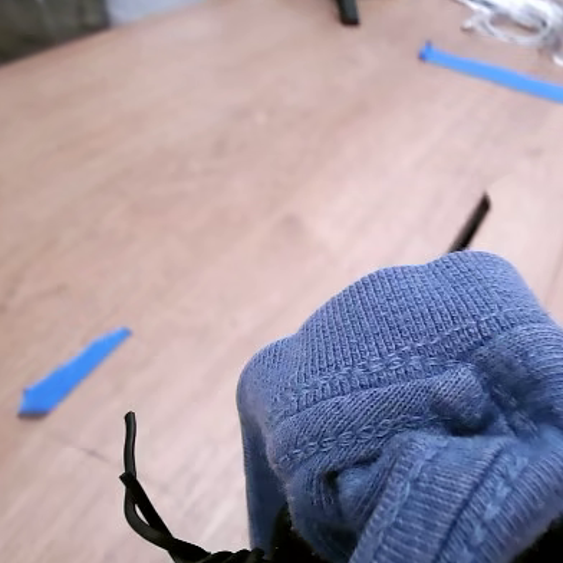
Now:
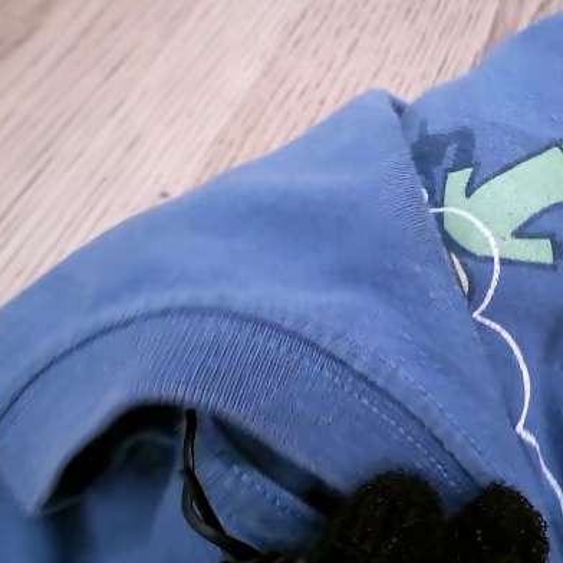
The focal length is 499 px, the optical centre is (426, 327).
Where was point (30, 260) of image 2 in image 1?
out of view
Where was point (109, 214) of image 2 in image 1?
out of view
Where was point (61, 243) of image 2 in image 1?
out of view
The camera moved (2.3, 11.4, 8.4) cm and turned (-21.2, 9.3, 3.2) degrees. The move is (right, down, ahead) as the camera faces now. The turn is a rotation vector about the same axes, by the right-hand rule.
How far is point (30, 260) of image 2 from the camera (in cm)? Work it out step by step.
In image 1: out of view, so can't triangulate
Estimated depth ≈ 13.4 cm
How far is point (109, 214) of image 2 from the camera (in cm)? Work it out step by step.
In image 1: out of view, so can't triangulate
Estimated depth ≈ 14.4 cm
